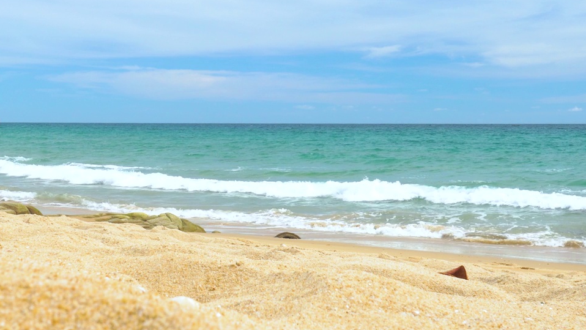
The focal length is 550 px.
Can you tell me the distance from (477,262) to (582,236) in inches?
125

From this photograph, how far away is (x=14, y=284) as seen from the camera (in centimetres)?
219

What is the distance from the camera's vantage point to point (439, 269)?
6.30 m

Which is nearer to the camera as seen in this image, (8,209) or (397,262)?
(397,262)

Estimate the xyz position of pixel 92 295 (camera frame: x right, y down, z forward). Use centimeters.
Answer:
(-83, 54, 221)

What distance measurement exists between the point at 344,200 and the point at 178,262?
32.8 ft

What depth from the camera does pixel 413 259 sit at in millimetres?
7141

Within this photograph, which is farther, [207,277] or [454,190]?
[454,190]

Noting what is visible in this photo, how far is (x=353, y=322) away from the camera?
3.13m

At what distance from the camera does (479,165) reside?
21.8m

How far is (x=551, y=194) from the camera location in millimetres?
14309

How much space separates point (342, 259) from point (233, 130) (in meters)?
63.8

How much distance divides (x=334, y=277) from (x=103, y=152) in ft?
91.1

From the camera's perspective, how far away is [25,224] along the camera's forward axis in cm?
633

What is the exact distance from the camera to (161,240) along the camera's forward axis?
6701 mm

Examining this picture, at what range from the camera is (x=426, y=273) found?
5020 millimetres

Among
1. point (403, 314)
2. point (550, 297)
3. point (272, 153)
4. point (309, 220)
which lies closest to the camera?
point (403, 314)

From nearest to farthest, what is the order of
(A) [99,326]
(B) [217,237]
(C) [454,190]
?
(A) [99,326] < (B) [217,237] < (C) [454,190]

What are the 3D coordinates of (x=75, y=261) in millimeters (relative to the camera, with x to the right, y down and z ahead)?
(-1721, 766, 4226)

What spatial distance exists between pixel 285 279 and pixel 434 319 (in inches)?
46.1

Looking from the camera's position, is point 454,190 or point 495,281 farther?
point 454,190

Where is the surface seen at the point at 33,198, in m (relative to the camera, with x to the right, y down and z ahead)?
(-6.52, 0.85, 13.32)

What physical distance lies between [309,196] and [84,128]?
69.7 metres
